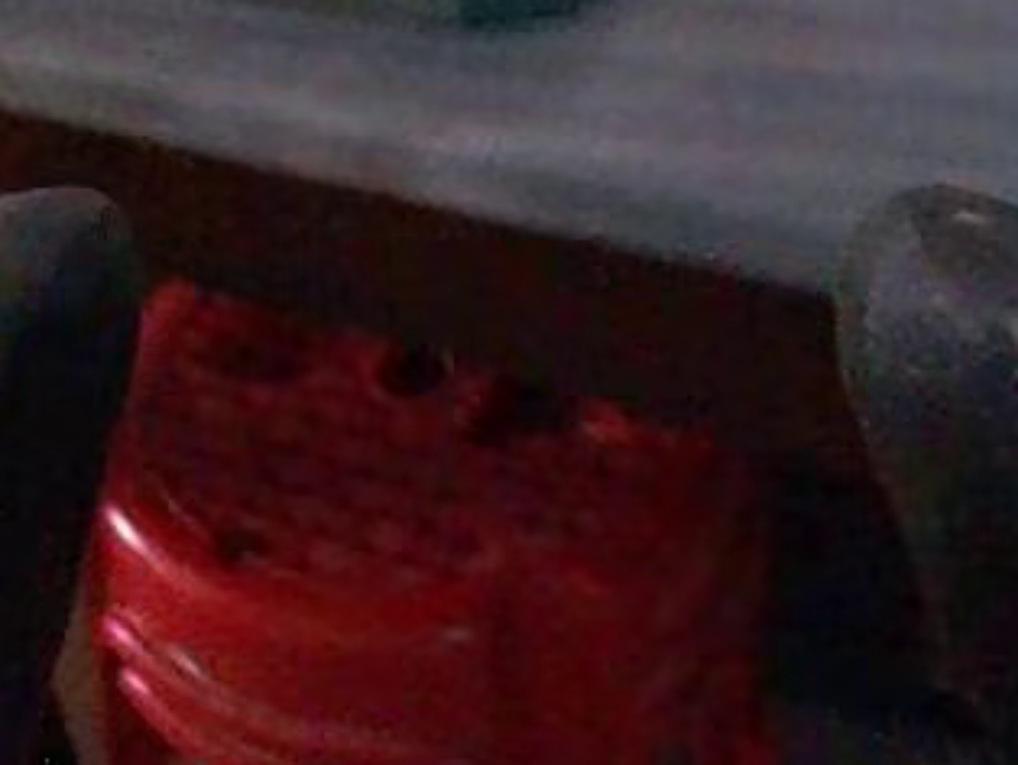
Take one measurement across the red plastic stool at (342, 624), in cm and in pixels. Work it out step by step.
Actual size ≈ 28.2 cm
Edge pixels: (101, 615), (749, 640)
Size in the image = √((749 - 101)² + (640 - 615)²) = 648 px
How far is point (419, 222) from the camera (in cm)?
28.5
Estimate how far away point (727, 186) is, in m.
0.249
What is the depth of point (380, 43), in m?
0.304
